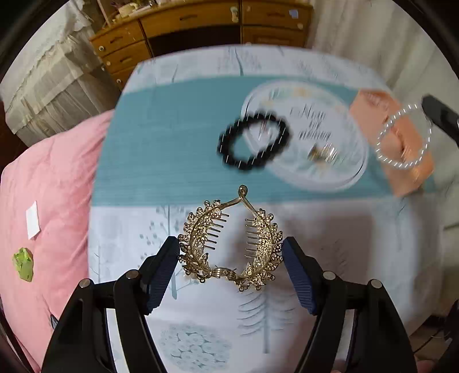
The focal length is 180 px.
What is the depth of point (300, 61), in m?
0.27
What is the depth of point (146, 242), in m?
0.18
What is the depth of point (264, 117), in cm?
22.1
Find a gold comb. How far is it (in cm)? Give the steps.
Pixel: (265, 244)
Edges: (207, 200), (250, 285)
Apparent size = sqrt((250 - 207)^2 + (285 - 200)^2) = 95 px
Real size ≈ 7.1 cm
Distance = focal length * real size / apparent size = 180 * 7.1 / 95 = 13.5 cm
